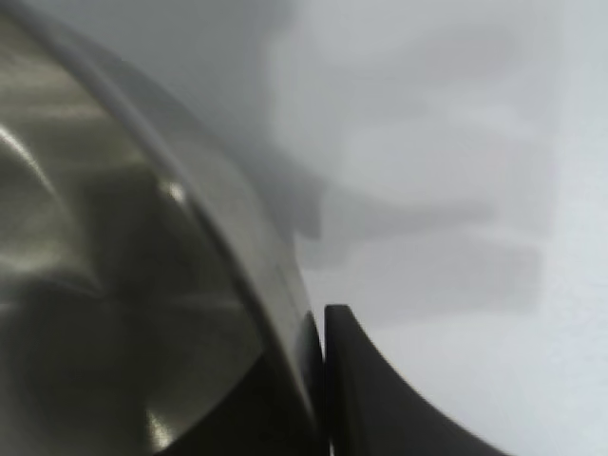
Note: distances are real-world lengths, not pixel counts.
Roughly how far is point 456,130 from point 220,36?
0.074 meters

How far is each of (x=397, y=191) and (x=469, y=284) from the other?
0.113 feet

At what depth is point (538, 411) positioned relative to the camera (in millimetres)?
145

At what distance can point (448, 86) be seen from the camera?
0.136 m

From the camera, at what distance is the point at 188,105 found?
151 mm

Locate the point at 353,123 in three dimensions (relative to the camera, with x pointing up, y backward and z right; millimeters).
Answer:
(28, -142, 14)

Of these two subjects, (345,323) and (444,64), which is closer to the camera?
(345,323)

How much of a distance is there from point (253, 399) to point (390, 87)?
0.313 ft

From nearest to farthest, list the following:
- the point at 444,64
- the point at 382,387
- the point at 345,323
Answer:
the point at 382,387
the point at 345,323
the point at 444,64

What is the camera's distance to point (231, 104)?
0.148 meters

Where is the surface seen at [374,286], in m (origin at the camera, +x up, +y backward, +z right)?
(-0.021, -0.149, 0.021)

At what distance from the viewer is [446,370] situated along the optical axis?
0.149 meters

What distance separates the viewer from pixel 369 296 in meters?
0.150

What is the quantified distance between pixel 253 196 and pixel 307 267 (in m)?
0.028

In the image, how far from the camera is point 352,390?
81 millimetres

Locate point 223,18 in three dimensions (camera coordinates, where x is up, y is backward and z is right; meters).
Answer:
(0.059, -0.145, -0.025)

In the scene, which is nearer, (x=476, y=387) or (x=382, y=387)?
(x=382, y=387)

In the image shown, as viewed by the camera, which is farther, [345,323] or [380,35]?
[380,35]

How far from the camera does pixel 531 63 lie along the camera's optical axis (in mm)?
131

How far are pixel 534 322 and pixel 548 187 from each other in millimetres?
39

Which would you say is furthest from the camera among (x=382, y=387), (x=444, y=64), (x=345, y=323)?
(x=444, y=64)

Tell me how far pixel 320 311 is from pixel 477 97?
7.8 cm

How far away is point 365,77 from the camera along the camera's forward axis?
14.0 centimetres
